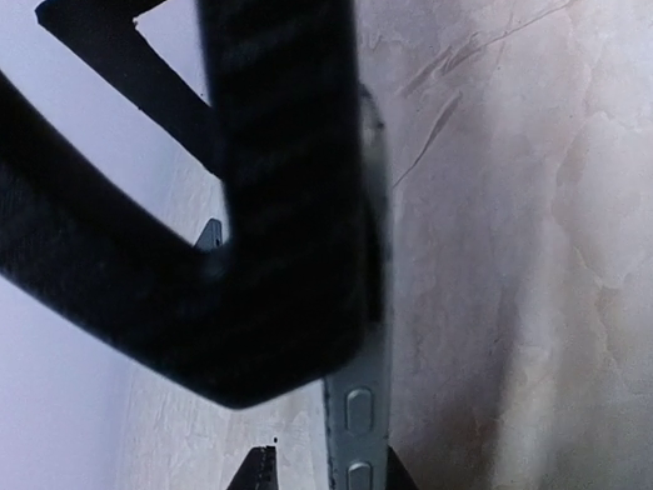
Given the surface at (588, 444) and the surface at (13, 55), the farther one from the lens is the surface at (13, 55).
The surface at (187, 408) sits 333 mm from the camera.
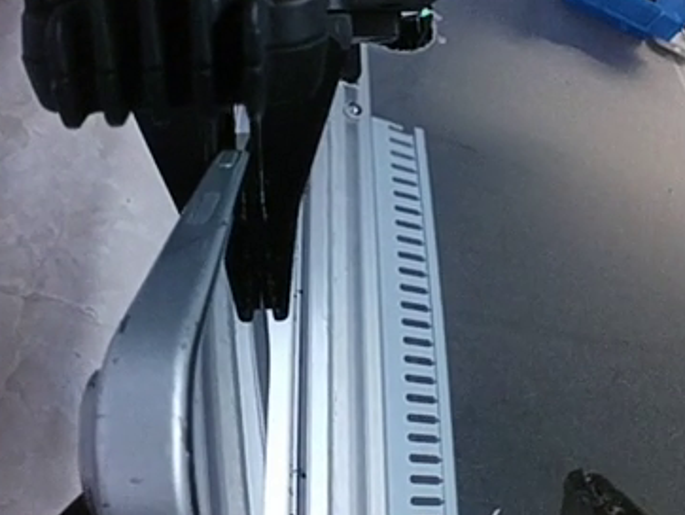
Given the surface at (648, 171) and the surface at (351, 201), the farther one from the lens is the surface at (648, 171).
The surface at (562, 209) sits 473 mm from the camera.
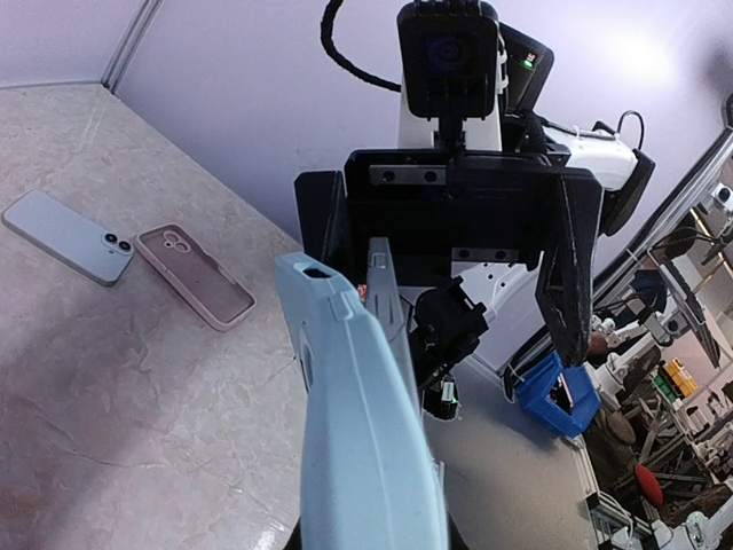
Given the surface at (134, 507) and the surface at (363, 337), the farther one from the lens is the surface at (134, 507).
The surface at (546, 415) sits 701 mm from the camera.
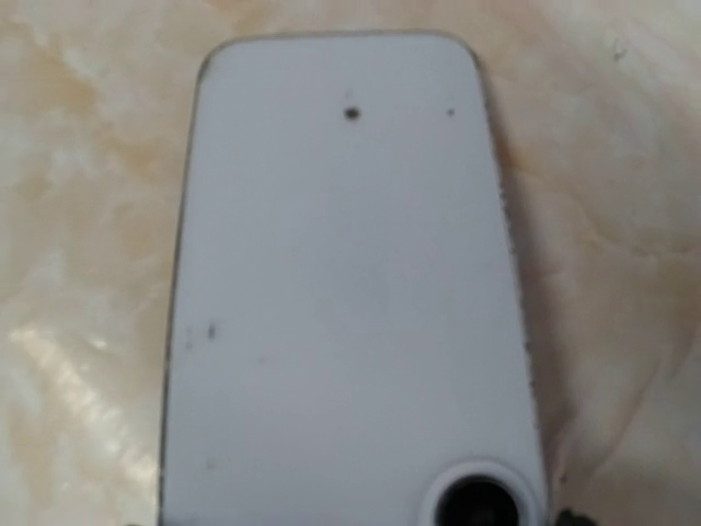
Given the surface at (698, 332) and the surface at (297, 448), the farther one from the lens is the surface at (698, 332).
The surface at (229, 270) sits 118 mm from the camera.
